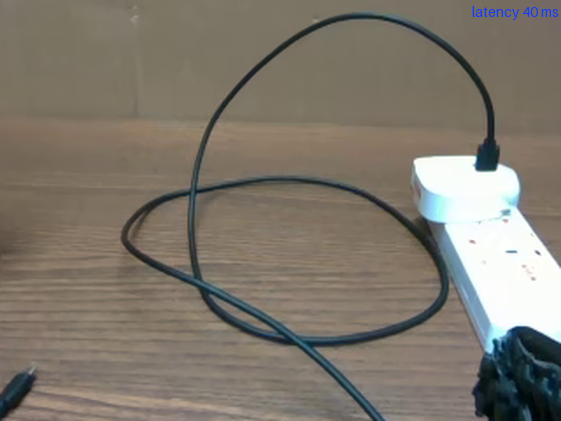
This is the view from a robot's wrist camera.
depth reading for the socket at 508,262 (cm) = 35.9
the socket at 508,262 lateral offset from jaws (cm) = right: 18.0
